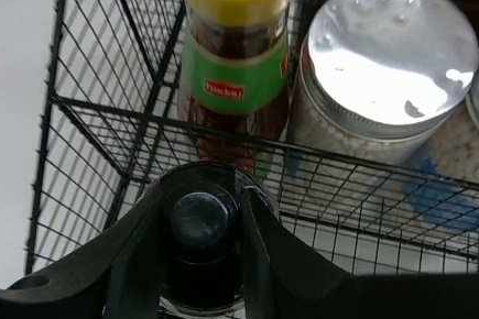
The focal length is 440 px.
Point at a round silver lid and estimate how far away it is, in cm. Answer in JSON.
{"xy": [391, 46], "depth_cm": 14.3}
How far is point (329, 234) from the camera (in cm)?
29.7
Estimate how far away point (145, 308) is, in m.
0.098
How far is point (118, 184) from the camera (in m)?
0.324
